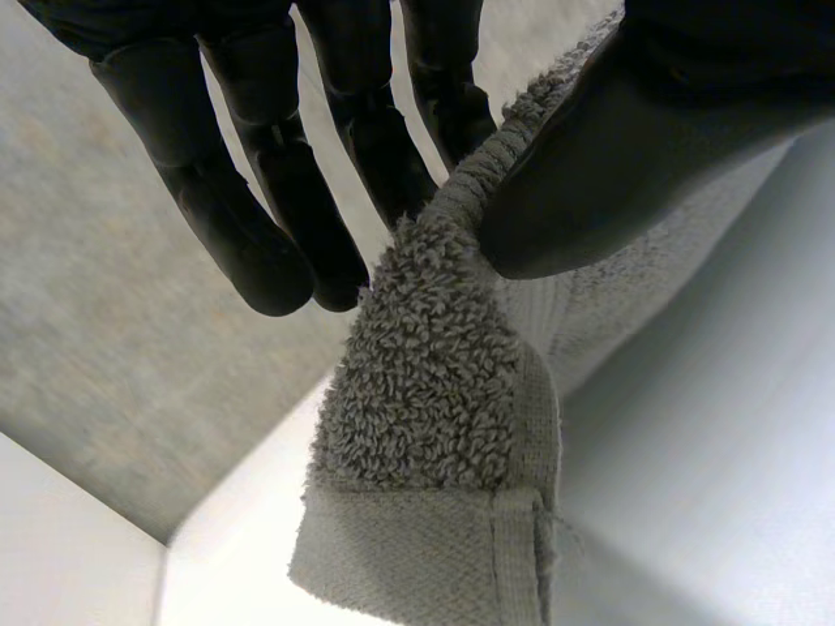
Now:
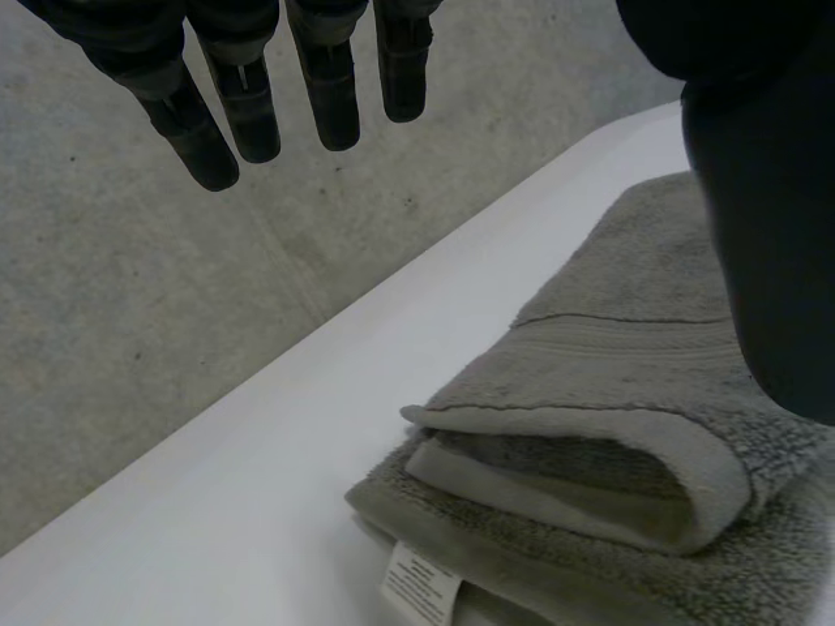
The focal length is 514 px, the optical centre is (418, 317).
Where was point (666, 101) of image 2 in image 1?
out of view
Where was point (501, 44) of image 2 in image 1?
out of view
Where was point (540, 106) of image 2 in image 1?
out of view
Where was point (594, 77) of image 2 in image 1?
out of view
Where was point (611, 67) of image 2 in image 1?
out of view
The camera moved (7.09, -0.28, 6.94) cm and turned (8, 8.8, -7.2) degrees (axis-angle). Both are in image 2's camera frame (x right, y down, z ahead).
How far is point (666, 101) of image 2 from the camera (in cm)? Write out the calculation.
Same point in image 1: out of view, so can't triangulate
Estimated depth ≈ 105.5 cm
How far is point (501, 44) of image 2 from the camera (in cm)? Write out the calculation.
Same point in image 1: out of view, so can't triangulate
Estimated depth ≈ 83.8 cm
